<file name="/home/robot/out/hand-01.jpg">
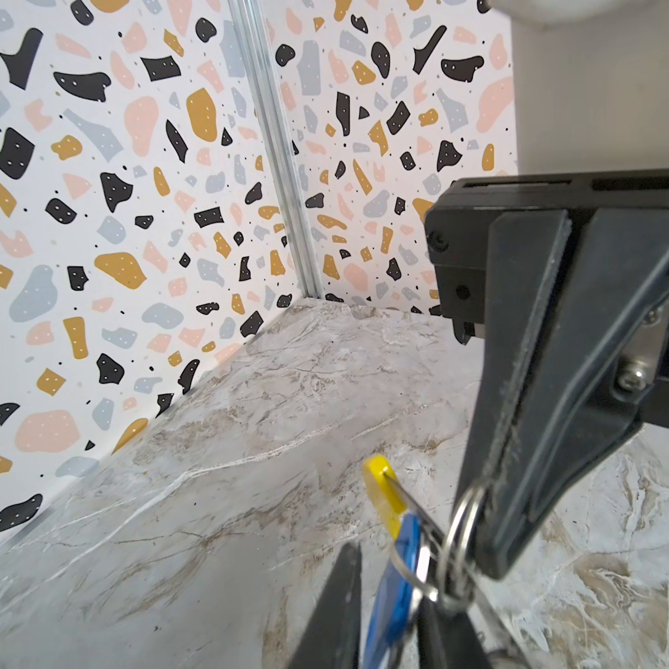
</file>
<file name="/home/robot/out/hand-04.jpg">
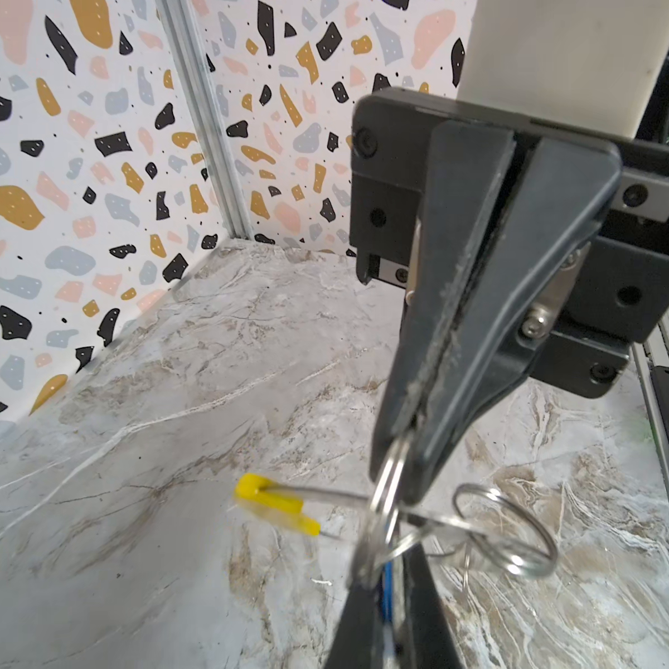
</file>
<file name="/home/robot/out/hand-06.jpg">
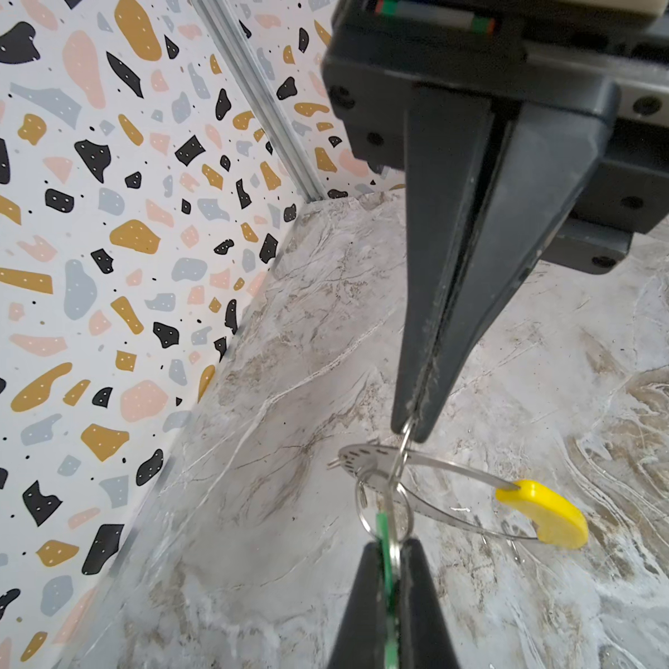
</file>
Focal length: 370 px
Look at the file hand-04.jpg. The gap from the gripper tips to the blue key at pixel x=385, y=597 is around 1.7 centimetres.
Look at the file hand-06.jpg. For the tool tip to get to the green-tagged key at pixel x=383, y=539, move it 0.0 centimetres right, 1.0 centimetres up and 0.0 centimetres forward.
